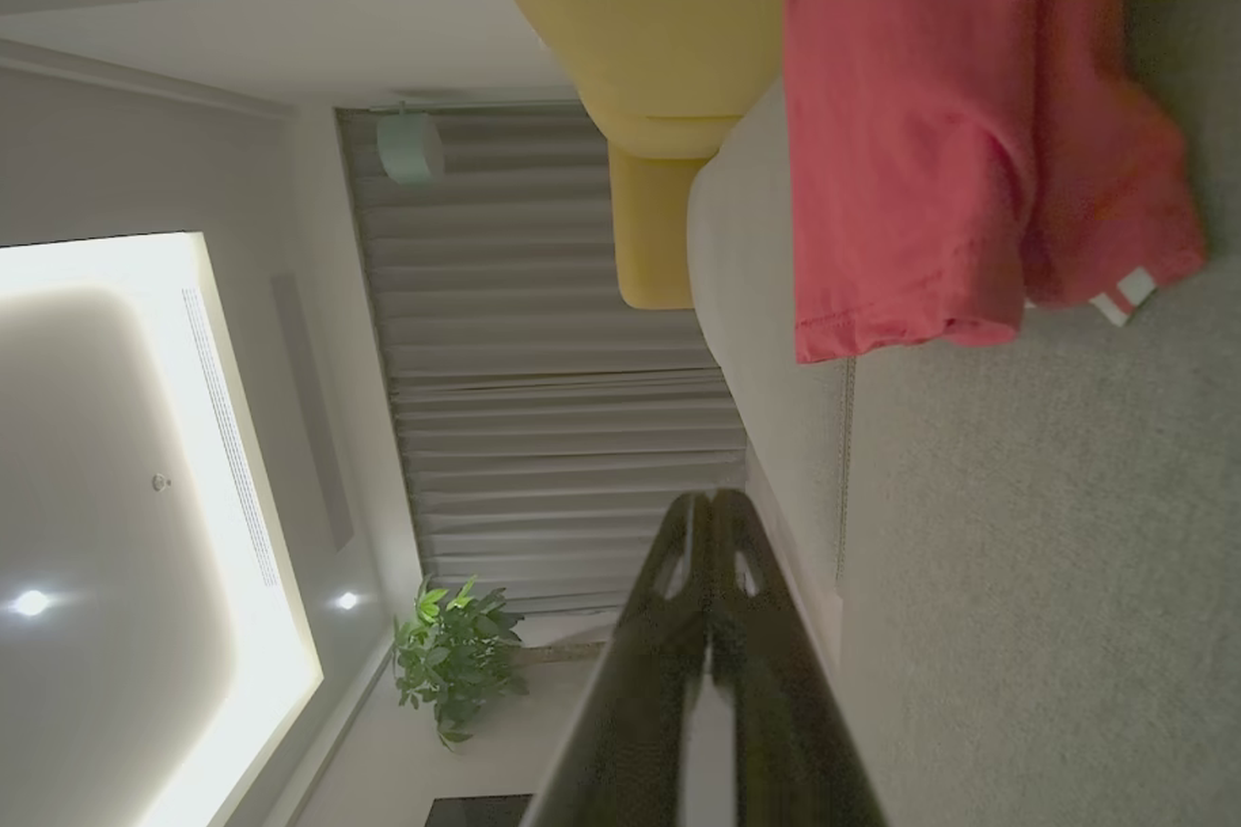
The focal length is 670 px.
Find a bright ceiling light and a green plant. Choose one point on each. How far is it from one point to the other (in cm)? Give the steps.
Bright ceiling light: pixel (33, 604), depth ≈ 212.0 cm
Green plant: pixel (451, 656), depth ≈ 340.9 cm
Difference in the image plane ≈ 106.1 cm
Depth difference = 340.9 − 212.0 = 128.9 cm
Total distance = √(difference in the image plane² + depth difference²) = √(106.1² + 128.9²) = 167.0 cm
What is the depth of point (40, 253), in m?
2.050
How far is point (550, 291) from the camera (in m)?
3.657
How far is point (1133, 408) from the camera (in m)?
0.158
